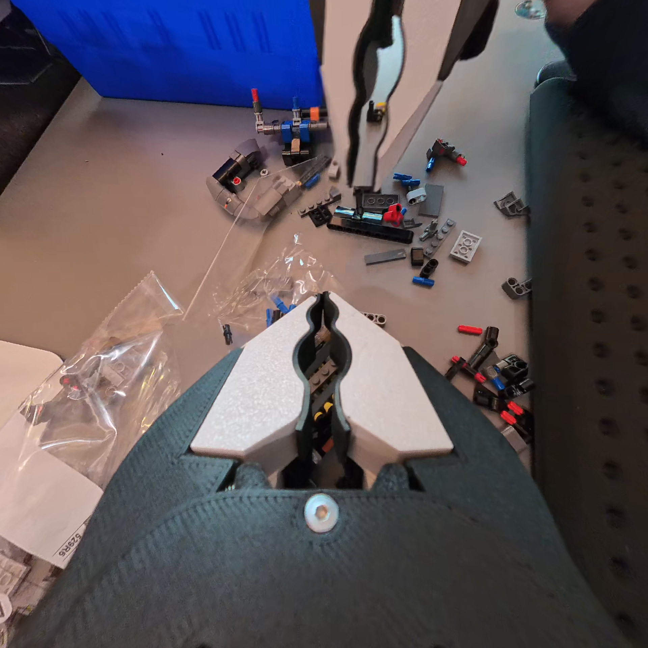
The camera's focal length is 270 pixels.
[request] How far does the spot at (335, 358) sit from the blue bin seen at (175, 49)? Report lengths in inches. Just the number.
[reply] 13.0
[request] Need to know the nearer one: the small blue assembly seen at (294, 129) or the spot at (179, 382).
[reply] spot at (179, 382)
[request] Quick check: how far is the small blue assembly seen at (294, 129) from the grey table seen at (105, 196)? Report lengths in inches. Just the number.
[reply] 7.8
[request] How far is it from the spot at (362, 548) over to the spot at (255, 442)? Report lengths in inches. Just the number.
[reply] 1.2
[request] What is the distance between the camera and the blue bin seen at (175, 49)? Report lengths in inches. Just the number.
[reply] 9.8
[request] Is the spot at (363, 184) nearer to the point the photo was taken from than the spot at (255, 442)? (yes/no)
[reply] no
[request] Pick the farther one: the grey table seen at (105, 196) or the spot at (629, 0).
[reply] grey table seen at (105, 196)
